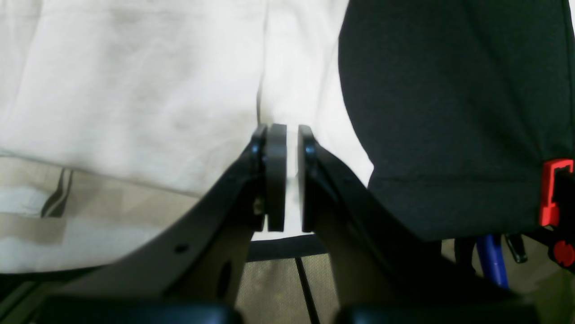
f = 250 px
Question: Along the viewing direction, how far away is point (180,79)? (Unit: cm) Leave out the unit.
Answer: 15.4

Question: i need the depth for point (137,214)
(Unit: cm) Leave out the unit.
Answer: 16.8

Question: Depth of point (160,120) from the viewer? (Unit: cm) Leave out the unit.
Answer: 15.6

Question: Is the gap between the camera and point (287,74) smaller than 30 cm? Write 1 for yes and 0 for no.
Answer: 1

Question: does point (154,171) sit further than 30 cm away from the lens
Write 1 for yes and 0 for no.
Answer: 0

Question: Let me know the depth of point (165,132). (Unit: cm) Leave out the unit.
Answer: 15.8

